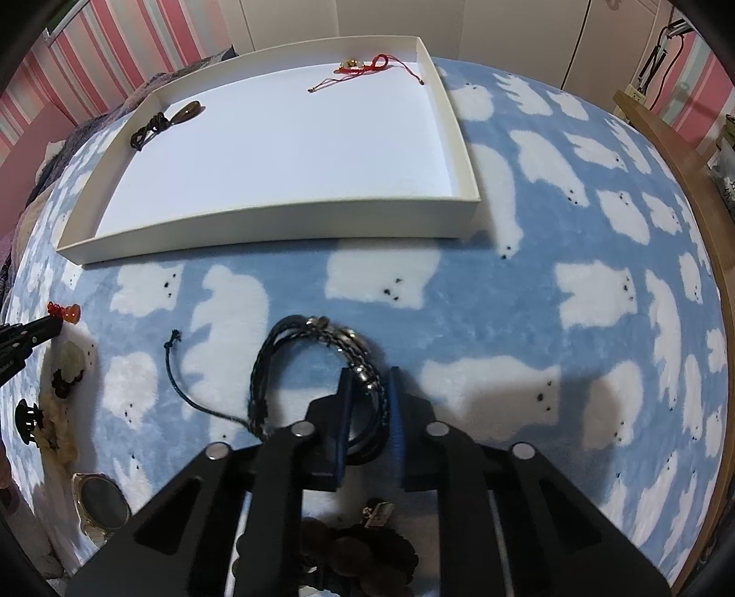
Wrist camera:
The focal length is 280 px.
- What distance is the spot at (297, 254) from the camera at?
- About 15.0 cm.
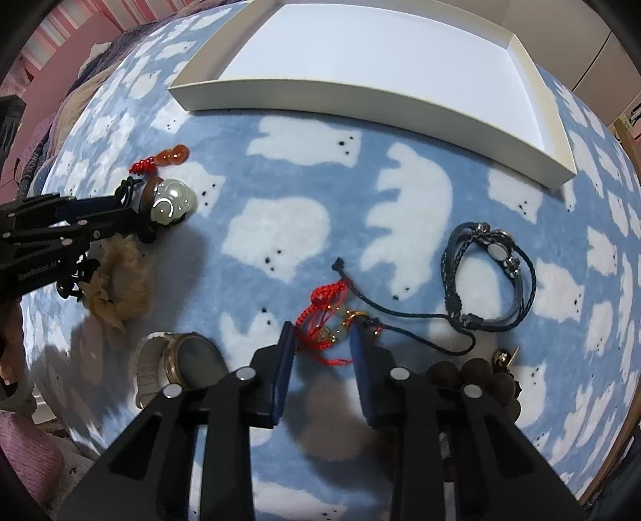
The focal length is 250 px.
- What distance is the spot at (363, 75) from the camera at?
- About 15.8 cm.
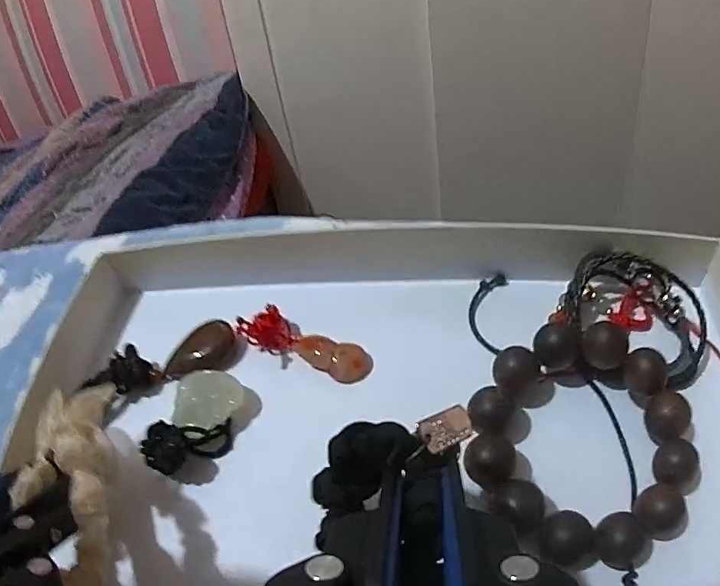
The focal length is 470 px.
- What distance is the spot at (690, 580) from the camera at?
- About 11.5 cm.
